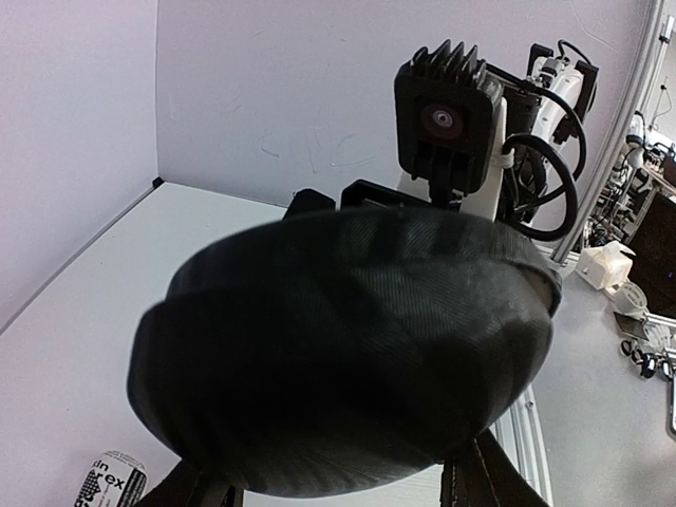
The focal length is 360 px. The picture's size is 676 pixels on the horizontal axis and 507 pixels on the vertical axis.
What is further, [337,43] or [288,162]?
[288,162]

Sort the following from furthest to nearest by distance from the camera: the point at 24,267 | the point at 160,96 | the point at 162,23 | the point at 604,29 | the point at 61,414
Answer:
the point at 160,96 > the point at 162,23 > the point at 604,29 > the point at 24,267 > the point at 61,414

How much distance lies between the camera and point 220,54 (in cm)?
68.0

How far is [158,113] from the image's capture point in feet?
2.55

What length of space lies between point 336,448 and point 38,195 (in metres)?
0.65

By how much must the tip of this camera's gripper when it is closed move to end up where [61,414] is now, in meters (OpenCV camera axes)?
(-0.337, 0.159, 0.242)

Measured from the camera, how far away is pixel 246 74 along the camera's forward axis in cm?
70.0

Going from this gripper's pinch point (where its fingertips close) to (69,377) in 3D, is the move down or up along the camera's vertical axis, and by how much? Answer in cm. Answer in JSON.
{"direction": "down", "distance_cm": 12.4}

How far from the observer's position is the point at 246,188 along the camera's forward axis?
2.810 ft

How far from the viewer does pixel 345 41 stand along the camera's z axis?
63.2 centimetres

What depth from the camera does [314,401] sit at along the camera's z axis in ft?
0.17

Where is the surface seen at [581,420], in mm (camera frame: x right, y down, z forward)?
(398, 273, 423)

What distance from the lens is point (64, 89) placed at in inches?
18.14

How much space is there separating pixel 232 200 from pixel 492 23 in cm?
67.9

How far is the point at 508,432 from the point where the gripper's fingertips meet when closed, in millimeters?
451

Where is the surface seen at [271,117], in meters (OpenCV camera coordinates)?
(-0.123, -0.283, 0.747)

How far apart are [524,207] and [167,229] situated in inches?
25.44

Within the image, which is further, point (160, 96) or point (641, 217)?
point (641, 217)

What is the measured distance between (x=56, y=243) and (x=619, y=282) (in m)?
1.28

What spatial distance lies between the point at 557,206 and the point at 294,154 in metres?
0.64

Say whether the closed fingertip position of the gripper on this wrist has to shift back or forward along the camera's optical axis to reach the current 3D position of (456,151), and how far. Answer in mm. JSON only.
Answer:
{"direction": "forward", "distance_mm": 27}

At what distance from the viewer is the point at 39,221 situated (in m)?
0.48

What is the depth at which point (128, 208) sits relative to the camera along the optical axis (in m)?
0.75

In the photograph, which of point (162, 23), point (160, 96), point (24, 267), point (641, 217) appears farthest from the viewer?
point (641, 217)

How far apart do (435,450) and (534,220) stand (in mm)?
855

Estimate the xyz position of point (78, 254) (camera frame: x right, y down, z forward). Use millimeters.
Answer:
(-488, 13, 589)

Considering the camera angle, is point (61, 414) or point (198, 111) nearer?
point (61, 414)
